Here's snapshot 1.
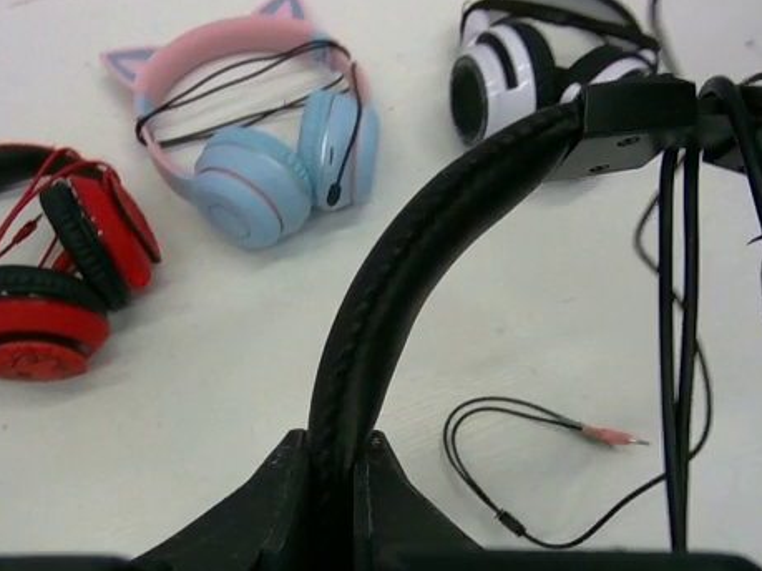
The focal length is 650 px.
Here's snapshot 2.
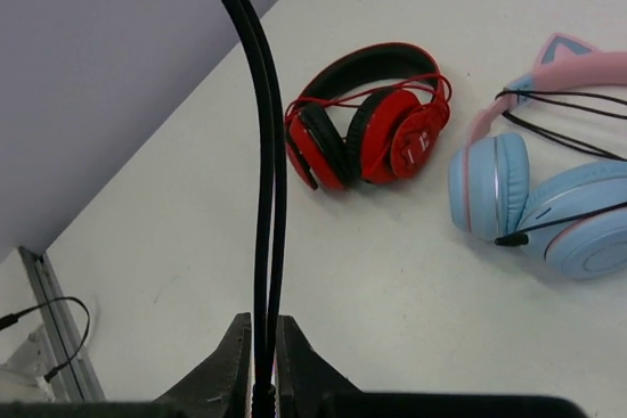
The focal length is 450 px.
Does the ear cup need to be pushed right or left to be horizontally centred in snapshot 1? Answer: right
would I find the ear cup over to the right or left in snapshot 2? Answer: right
